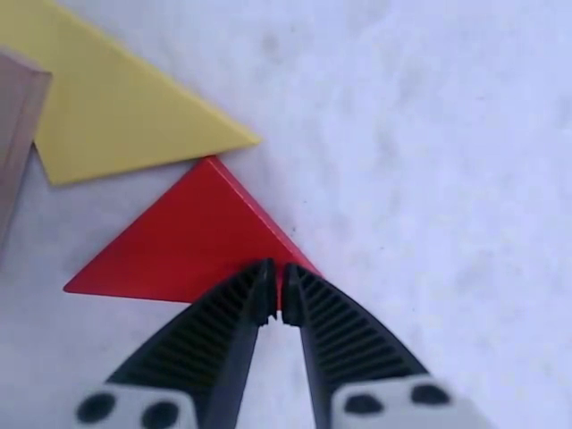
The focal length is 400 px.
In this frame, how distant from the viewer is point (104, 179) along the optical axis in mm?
133

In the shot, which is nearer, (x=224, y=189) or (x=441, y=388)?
(x=441, y=388)

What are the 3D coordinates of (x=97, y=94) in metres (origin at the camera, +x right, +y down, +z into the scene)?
(-0.059, -0.036, 0.120)

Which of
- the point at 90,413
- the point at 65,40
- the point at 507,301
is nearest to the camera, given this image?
the point at 90,413

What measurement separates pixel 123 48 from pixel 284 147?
0.180 ft

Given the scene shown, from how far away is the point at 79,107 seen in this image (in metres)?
0.12

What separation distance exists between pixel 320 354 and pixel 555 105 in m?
0.10

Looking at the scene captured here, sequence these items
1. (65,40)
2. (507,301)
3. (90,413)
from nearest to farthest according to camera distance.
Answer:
1. (90,413)
2. (65,40)
3. (507,301)

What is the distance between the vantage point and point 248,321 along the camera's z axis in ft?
0.35

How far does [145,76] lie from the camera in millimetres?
118

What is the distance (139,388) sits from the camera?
0.08 metres

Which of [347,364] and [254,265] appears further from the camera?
[254,265]

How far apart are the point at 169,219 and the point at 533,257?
11.9cm

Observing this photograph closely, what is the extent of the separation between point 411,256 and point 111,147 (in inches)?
4.03

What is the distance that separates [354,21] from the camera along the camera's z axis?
118 mm

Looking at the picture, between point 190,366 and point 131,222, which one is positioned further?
point 131,222

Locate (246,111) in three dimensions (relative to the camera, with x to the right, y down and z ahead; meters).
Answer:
(-0.015, -0.032, 0.126)

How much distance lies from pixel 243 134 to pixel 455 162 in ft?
0.22

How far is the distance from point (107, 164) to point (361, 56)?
8.4cm

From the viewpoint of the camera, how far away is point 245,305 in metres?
0.11

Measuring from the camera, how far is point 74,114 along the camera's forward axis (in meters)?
0.12

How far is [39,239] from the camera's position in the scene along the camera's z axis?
14.0 centimetres

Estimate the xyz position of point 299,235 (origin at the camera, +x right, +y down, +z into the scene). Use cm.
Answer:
(0.2, 0.7, 13.5)
